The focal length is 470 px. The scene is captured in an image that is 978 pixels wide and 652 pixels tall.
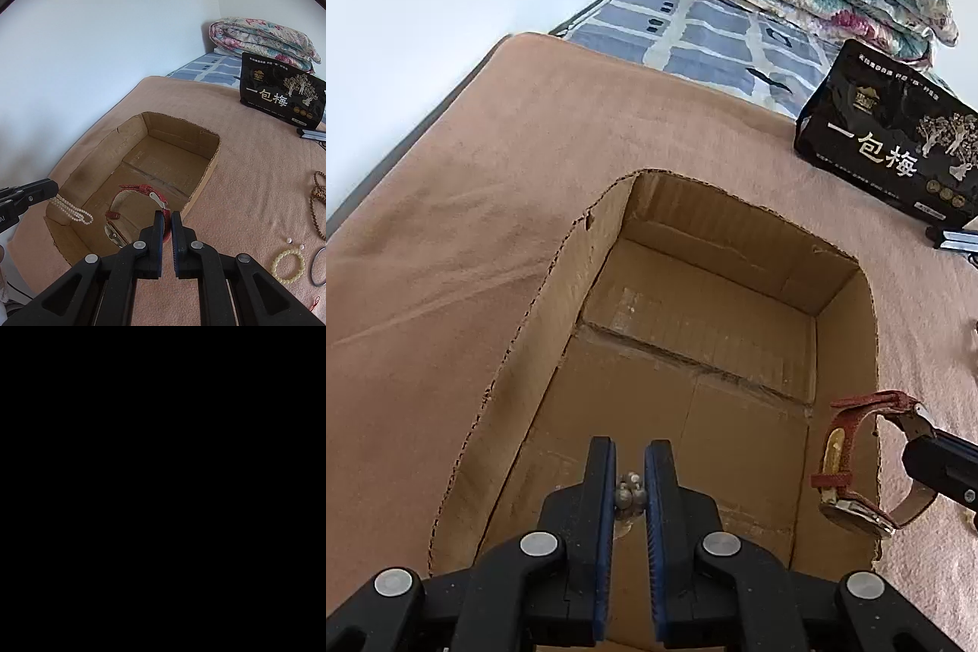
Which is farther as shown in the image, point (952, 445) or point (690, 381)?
point (690, 381)

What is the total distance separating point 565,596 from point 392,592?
29 mm

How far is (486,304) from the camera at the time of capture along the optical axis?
0.27 metres

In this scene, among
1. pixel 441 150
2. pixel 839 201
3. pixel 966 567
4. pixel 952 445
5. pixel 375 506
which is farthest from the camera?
pixel 839 201

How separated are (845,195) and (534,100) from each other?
1.094 feet

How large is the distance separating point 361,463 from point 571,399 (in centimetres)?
11.9

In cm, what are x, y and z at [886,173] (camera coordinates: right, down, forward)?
(26.0, -16.9, 45.3)

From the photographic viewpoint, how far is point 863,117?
0.42 m

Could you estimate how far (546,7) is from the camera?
20.79 inches

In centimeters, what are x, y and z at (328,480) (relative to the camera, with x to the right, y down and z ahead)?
(-16.2, 7.8, 18.6)

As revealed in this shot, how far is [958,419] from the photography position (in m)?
0.32

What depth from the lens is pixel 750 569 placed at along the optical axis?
2.86 inches

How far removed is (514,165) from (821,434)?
29.7 centimetres

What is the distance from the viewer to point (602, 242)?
0.28 m

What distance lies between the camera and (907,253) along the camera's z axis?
435 mm

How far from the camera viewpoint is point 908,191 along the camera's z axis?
460mm

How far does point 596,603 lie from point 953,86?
1.89m

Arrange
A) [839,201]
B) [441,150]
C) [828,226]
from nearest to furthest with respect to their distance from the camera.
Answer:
[441,150]
[828,226]
[839,201]

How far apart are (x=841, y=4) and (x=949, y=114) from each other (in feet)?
2.38

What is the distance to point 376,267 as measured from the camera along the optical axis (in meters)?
0.26

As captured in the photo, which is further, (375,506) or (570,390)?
(570,390)

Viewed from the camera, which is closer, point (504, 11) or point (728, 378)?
point (728, 378)

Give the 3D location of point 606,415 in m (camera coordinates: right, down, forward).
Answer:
(-0.024, 0.048, 0.247)
